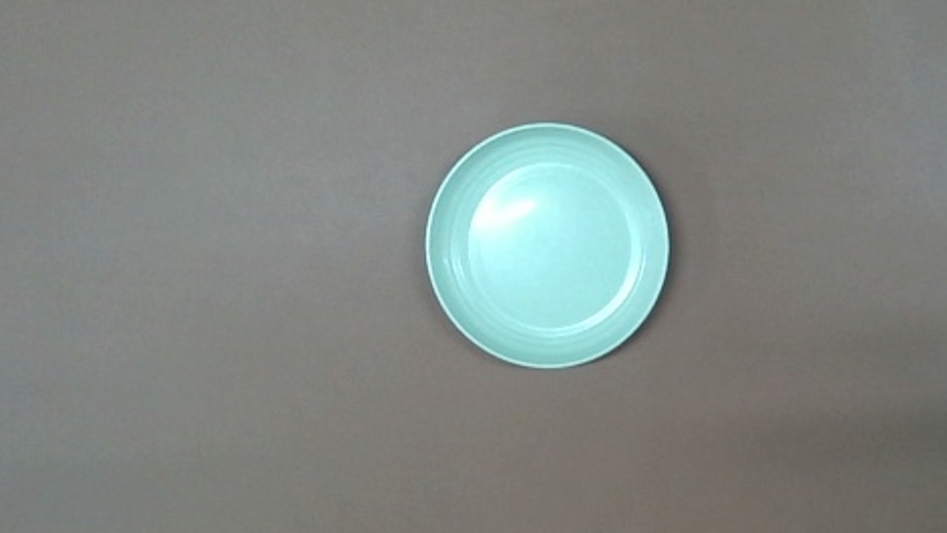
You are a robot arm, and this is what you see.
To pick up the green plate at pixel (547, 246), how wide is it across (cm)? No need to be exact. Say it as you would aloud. twenty centimetres
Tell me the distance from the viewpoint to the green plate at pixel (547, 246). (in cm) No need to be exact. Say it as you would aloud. sixty-six centimetres
